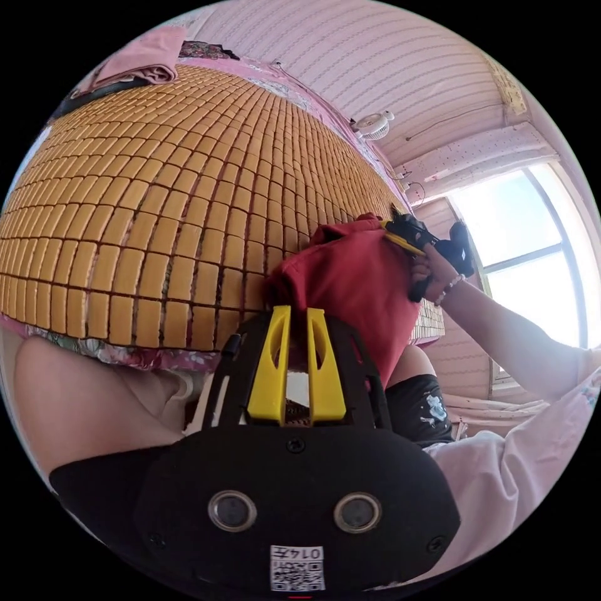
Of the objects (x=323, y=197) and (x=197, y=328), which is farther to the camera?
(x=323, y=197)

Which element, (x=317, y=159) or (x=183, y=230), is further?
(x=317, y=159)

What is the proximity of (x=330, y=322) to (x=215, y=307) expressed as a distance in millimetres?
102

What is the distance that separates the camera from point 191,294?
13.2 cm

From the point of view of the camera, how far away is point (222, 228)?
6.34 inches

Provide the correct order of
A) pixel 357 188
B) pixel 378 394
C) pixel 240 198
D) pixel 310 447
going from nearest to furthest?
pixel 310 447 → pixel 378 394 → pixel 240 198 → pixel 357 188

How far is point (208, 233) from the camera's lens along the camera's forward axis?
0.15 meters

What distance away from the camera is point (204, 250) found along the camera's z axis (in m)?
0.14

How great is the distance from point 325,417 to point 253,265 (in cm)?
15.6

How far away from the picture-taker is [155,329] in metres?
0.11

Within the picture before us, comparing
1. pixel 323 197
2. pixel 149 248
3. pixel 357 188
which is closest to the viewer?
pixel 149 248

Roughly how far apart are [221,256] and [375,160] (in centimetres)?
121.3

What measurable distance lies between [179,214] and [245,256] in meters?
0.08

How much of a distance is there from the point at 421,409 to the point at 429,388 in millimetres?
62

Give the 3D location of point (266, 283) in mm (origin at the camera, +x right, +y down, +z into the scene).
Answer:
(-38, -23, 178)

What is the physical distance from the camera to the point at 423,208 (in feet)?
4.73

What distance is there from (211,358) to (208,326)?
1.56 inches

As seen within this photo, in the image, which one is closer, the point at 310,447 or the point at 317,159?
the point at 310,447

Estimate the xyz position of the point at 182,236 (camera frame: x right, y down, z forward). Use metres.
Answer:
(-0.112, -0.065, 0.133)

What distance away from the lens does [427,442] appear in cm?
20.2

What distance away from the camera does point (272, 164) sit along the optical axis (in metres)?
0.23

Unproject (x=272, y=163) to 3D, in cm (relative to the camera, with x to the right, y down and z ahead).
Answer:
(-5.0, -23.3, 22.9)

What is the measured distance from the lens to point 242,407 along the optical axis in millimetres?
61
